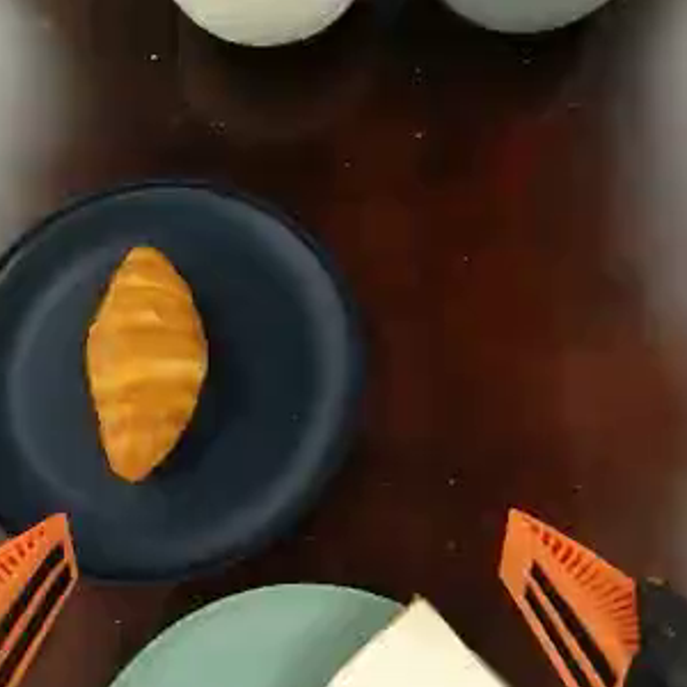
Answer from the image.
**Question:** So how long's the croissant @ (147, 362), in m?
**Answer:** Around 0.137 metres, longest side.

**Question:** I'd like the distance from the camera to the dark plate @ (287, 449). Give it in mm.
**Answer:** Close to 326 millimetres.

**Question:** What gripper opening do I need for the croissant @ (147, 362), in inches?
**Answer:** roughly 2.7 inches

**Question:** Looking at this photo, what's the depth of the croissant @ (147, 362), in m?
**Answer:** The camera is 0.301 metres from the croissant @ (147, 362).

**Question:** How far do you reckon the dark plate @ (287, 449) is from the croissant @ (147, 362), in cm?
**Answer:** The distance is about 9.5 centimetres.

